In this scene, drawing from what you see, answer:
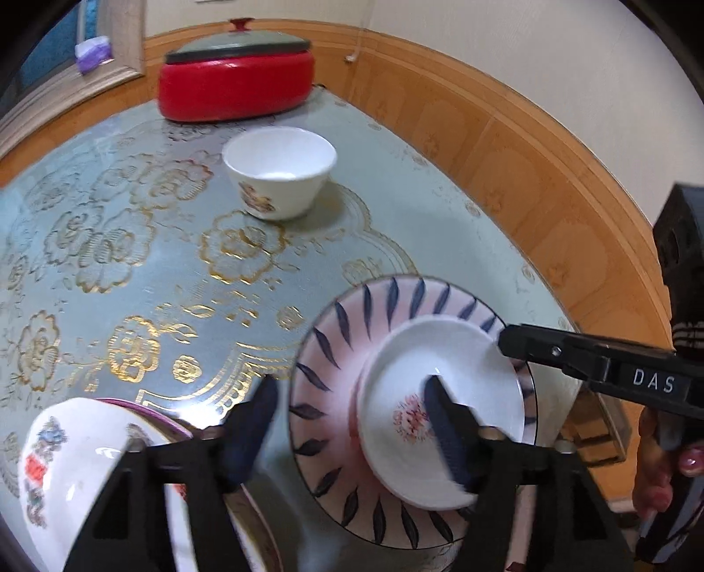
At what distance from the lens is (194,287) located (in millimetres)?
206

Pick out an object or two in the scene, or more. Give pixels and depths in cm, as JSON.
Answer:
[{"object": "purple-rimmed plate", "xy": [145, 414], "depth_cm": 11.9}]

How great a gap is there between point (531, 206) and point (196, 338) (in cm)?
109.4

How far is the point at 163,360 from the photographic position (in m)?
0.171

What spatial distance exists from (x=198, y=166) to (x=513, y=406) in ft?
1.391

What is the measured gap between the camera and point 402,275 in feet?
0.615

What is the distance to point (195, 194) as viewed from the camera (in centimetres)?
25.6

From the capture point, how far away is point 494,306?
0.276 metres

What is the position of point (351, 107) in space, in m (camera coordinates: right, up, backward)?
(0.004, 0.437, -0.473)

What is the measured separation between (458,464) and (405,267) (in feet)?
0.726

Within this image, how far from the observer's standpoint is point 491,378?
0.557 feet

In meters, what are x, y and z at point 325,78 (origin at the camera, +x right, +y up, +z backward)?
(-0.133, 1.259, -1.085)

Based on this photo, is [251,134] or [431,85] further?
[431,85]

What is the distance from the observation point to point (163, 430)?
111 mm

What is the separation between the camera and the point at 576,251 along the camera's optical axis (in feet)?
2.351

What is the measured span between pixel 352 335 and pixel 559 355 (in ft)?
0.412

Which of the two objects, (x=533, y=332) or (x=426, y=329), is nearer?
(x=533, y=332)

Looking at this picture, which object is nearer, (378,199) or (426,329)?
(426,329)
